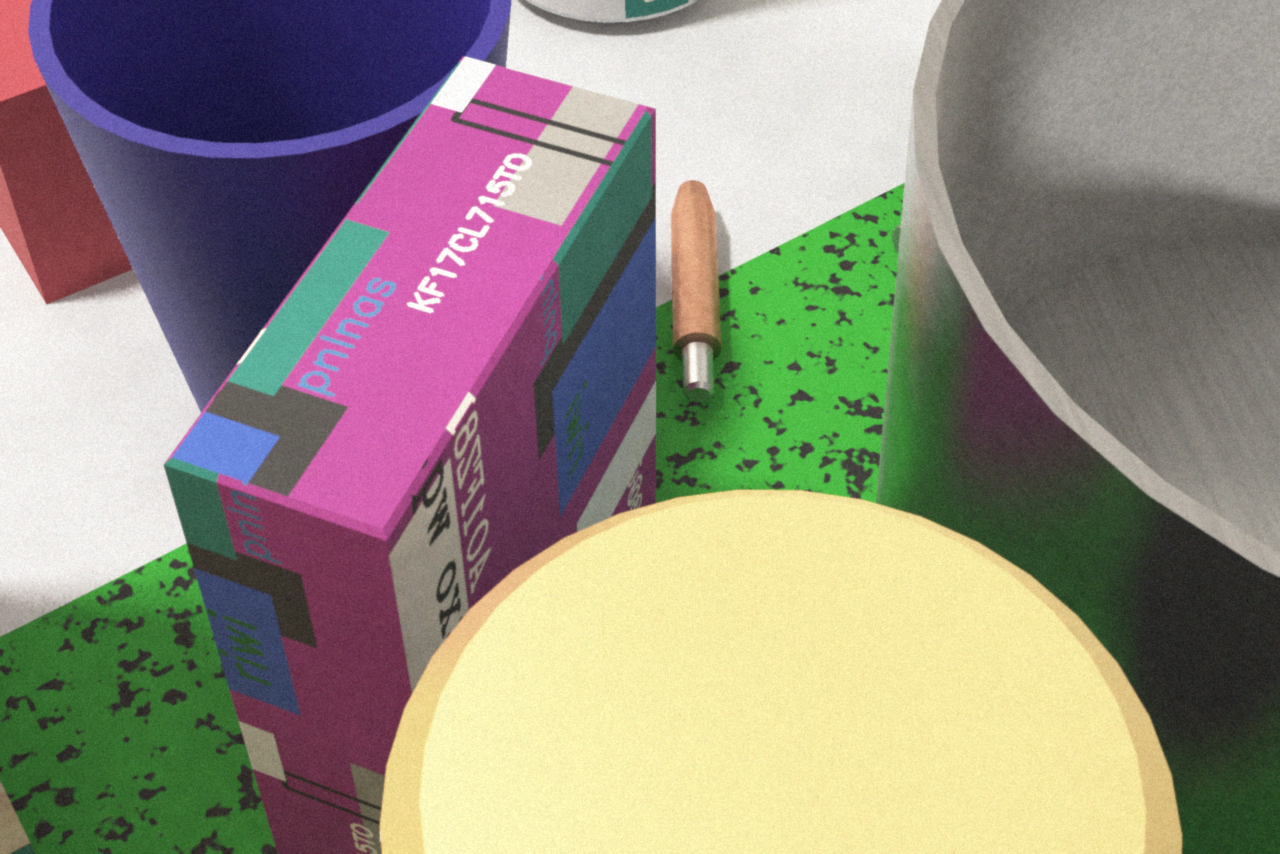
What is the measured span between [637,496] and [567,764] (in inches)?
5.36

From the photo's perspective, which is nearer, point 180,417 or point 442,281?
point 442,281

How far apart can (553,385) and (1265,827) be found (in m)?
0.10

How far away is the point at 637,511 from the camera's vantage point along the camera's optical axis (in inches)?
8.21

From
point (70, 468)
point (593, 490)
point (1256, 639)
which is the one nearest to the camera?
point (1256, 639)

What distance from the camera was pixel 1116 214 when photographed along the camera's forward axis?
14.49 inches

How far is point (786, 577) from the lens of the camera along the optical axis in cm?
20.0

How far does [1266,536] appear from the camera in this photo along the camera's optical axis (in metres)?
0.34

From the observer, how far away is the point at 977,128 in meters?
0.32

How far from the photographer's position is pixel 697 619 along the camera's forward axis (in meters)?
0.20

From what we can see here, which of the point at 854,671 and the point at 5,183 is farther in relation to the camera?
the point at 5,183

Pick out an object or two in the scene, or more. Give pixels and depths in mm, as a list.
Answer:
- plug (695, 288): 367 mm

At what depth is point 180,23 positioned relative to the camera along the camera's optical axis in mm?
327

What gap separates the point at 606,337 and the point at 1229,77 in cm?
13.9

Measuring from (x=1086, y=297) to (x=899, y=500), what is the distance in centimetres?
9.1

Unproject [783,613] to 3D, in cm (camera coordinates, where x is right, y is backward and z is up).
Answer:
(1.4, -19.7, -1.8)

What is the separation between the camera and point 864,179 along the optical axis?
1.313ft

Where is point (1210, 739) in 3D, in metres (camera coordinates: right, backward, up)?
(0.069, -0.245, -0.038)
